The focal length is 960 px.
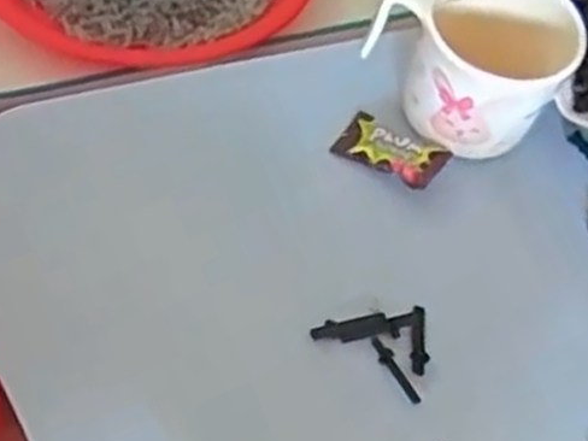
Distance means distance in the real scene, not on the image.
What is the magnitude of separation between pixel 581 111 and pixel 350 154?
4.82 inches

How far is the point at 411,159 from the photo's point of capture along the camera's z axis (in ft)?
1.584

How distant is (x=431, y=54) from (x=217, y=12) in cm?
20.5

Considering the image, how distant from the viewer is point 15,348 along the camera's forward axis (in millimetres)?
418

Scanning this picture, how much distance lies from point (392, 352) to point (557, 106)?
16.8cm

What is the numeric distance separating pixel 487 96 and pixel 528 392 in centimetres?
13.7

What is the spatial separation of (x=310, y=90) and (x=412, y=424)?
0.604ft

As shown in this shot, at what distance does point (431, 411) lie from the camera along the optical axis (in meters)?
0.428

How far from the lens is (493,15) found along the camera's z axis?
48.5 cm

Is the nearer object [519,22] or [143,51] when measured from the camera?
[519,22]

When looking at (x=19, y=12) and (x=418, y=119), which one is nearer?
(x=418, y=119)

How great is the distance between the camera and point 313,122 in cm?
49.9

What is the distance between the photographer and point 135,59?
0.589m

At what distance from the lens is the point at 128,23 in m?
0.611

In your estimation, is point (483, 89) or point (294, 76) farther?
point (294, 76)

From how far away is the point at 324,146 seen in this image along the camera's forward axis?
0.494 m

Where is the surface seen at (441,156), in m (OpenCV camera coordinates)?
(0.074, -0.032, 0.488)

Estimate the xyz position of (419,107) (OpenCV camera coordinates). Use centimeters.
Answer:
(6.2, -5.6, 48.3)

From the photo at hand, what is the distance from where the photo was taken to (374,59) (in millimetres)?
512

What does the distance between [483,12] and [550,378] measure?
181 millimetres

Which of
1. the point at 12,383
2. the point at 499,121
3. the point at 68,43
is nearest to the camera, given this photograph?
the point at 12,383

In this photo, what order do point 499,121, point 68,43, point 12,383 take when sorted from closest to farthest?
1. point 12,383
2. point 499,121
3. point 68,43

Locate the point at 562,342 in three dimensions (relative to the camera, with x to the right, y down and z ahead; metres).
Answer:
(0.125, 0.057, 0.459)
